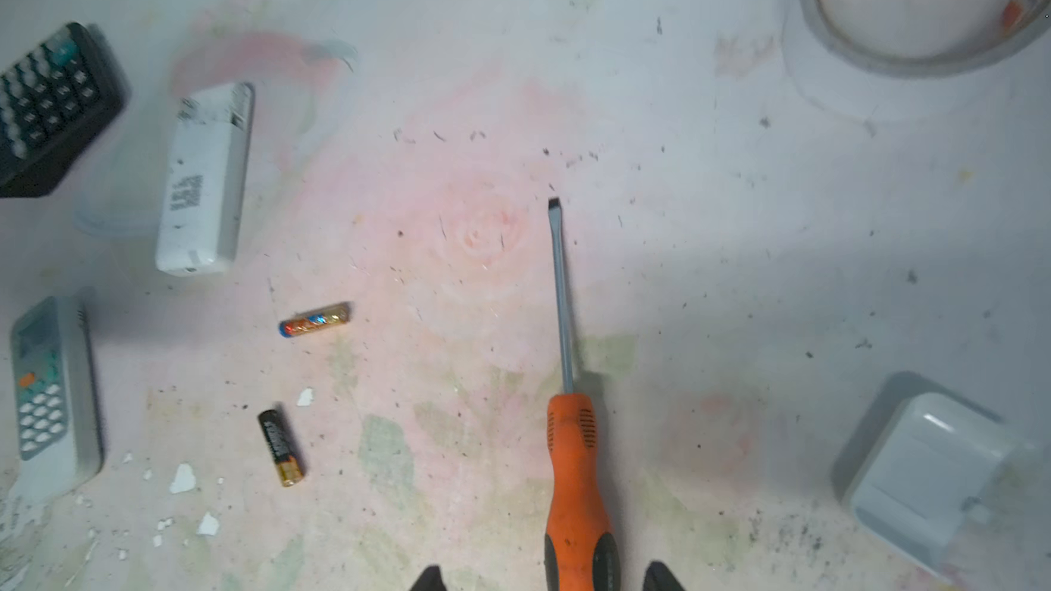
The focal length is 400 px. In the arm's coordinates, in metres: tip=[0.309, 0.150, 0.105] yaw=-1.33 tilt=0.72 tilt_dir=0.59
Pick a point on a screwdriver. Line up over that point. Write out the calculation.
Screwdriver: pixel (578, 507)
Going straight down, the gripper lands at: (585, 528)
Offset right in the picture ~ -0.002 m
Offset up in the picture ~ 0.007 m
Picture right, in the arm's axes = (cos(yaw), sin(yaw)) = (cos(-1.33), sin(-1.33)) = (0.238, -0.971)
Picture up, in the arm's axes = (-sin(yaw), cos(yaw)) = (0.971, 0.238)
Move = offset right * picture right + offset up * picture up = -0.002 * (0.238, -0.971) + 0.007 * (0.971, 0.238) = (0.006, 0.004) m
Goal = tip + move = (0.309, 0.150) + (0.006, 0.004) = (0.315, 0.154) m
Length of the move = sqrt(0.006**2 + 0.004**2) = 0.007 m
Lined up before the move (within 0.02 m)? 0.007 < 0.02, so yes
